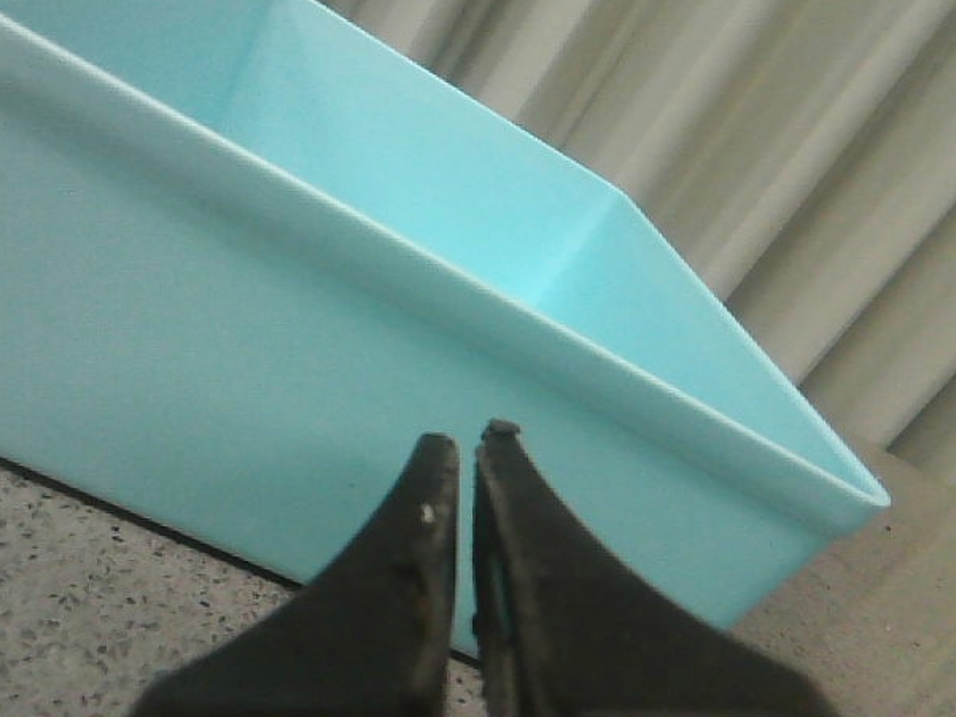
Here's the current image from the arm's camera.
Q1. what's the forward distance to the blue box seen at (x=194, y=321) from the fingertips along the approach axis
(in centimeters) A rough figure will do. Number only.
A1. 6

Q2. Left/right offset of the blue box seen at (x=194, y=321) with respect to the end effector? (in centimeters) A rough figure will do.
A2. 6 to the left

